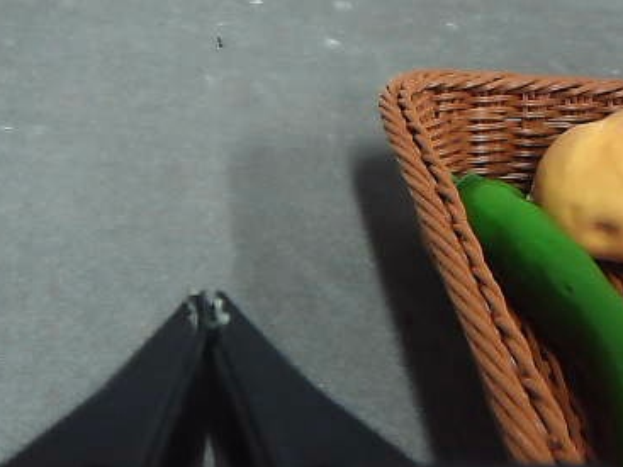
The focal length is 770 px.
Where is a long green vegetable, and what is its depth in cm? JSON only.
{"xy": [552, 279], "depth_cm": 27.6}
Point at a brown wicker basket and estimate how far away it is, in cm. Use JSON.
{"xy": [488, 123], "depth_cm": 36.1}
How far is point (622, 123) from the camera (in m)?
0.310
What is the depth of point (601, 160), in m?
0.302
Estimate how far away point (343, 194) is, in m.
0.381
